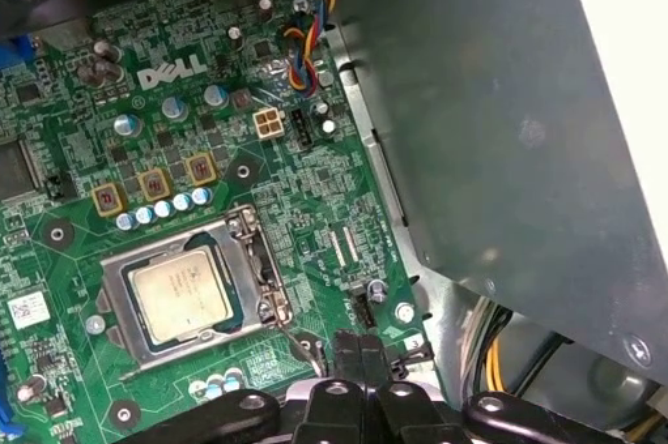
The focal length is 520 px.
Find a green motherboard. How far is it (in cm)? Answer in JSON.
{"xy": [181, 148], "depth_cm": 20.4}
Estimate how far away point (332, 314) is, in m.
0.212
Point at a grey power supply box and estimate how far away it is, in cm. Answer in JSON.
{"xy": [532, 90], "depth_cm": 9.4}
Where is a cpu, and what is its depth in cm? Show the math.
Pixel: (182, 294)
Opposite edges: (140, 310), (223, 281)
Apparent size = √((223 − 140)² + (310 − 281)²) = 88 px
Actual size ≈ 3.3 cm
Distance from the camera = focal length × actual size / apparent size = 520 × 3.3 / 88 = 19.5 cm
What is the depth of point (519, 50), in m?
0.094
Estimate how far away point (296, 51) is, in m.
0.209
